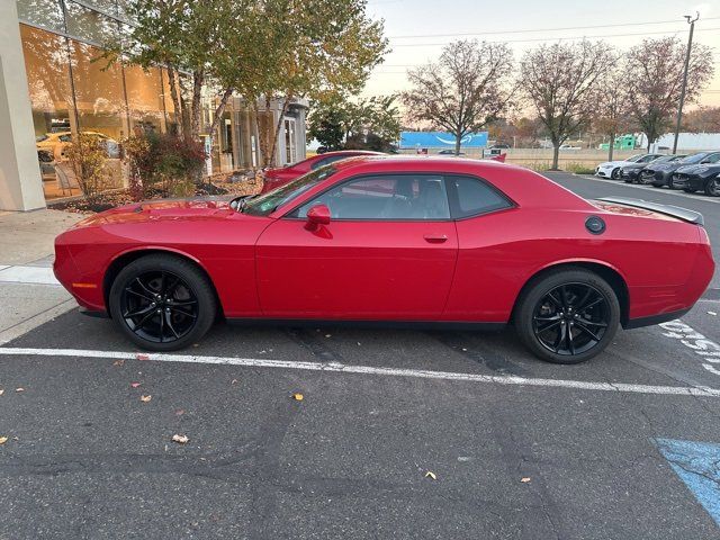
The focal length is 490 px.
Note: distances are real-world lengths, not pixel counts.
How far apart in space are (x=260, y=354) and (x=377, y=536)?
2.04m

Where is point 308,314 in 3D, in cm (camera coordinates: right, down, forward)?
(-40, 35, 385)

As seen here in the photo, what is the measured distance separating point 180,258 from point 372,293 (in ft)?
4.91

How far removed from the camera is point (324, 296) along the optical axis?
3.78m

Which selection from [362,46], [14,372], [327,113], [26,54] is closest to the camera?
[14,372]

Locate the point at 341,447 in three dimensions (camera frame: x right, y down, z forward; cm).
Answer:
(-11, 101, 280)

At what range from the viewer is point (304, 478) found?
2533 mm

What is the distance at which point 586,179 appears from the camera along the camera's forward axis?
1164 inches

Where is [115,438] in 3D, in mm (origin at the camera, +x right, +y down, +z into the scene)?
(-1399, 962, 2822)

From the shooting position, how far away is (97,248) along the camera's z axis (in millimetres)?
3781

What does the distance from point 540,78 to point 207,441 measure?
40.0 meters

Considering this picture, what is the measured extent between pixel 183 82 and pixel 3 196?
848 centimetres

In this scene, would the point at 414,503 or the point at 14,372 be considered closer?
the point at 414,503

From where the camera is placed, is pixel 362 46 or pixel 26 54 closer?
pixel 26 54

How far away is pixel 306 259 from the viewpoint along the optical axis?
3680 millimetres

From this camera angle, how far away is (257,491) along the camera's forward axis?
2.43 meters

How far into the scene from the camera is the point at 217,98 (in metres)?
20.0

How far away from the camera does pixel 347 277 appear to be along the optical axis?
3719 mm

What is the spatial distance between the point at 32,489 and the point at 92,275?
182 cm

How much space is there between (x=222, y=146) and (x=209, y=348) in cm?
1866

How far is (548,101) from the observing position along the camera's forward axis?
37.6m

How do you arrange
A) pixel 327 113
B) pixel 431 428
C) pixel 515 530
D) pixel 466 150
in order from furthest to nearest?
pixel 466 150 → pixel 327 113 → pixel 431 428 → pixel 515 530

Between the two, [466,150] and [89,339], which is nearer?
[89,339]
